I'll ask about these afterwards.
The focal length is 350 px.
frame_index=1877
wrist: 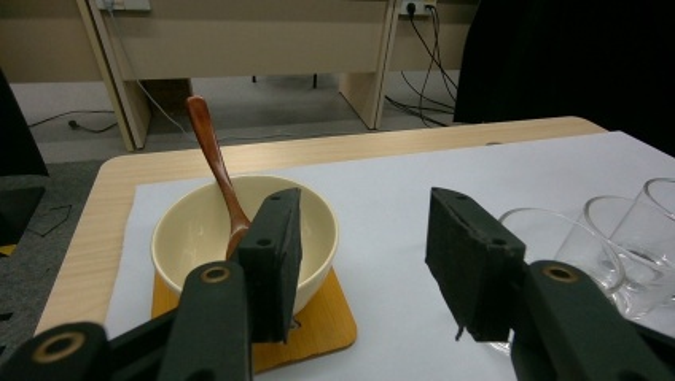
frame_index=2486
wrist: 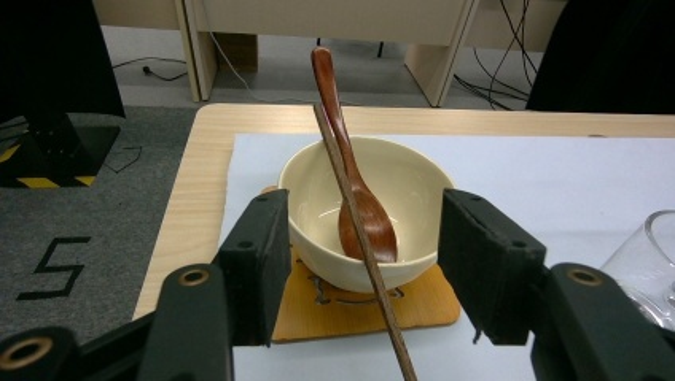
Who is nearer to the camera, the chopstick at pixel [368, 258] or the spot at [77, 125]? the chopstick at pixel [368, 258]
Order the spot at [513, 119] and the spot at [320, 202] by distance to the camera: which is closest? the spot at [320, 202]
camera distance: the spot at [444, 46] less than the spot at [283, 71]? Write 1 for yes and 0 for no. 1
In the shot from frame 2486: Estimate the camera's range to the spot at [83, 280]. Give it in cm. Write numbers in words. ninety-two centimetres
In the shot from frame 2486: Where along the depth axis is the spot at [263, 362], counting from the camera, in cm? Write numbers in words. twenty-one centimetres
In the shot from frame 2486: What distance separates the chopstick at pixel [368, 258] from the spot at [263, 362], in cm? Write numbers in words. ten centimetres
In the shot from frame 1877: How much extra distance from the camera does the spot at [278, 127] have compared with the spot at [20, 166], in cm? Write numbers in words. seventy-five centimetres
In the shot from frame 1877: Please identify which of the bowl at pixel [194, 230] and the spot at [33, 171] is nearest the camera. the bowl at pixel [194, 230]
